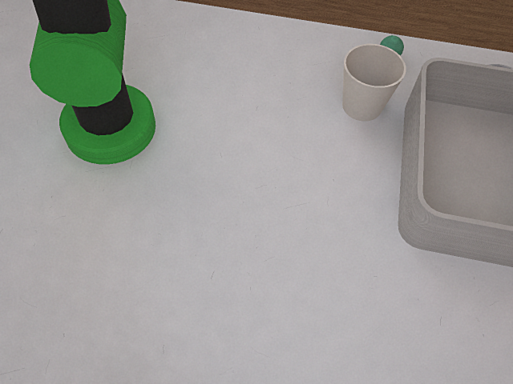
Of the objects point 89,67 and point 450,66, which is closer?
point 89,67

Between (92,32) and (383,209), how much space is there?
429 millimetres

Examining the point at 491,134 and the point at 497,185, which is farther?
the point at 491,134

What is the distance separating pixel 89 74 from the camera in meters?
0.561

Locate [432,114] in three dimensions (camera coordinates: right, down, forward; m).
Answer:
(0.274, -0.122, 0.761)

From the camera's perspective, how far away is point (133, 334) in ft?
1.873

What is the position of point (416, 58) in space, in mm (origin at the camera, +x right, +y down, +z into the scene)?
(272, -227, 830)

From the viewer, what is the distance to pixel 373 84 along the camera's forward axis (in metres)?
0.765

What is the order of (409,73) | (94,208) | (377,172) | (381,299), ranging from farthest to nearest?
(409,73) > (377,172) > (94,208) > (381,299)

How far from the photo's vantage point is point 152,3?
88.6 centimetres

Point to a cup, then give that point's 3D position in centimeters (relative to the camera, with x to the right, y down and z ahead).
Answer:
(371, 72), at (17.7, -18.5, 75.2)

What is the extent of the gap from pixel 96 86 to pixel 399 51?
1.605 ft

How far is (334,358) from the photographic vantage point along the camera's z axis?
56.3 cm

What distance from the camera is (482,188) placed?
0.690 meters

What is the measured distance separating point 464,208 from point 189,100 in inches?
17.14

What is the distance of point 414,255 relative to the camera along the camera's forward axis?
25.00 inches

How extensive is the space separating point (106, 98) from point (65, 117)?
5.21 inches

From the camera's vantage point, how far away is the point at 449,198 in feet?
2.231
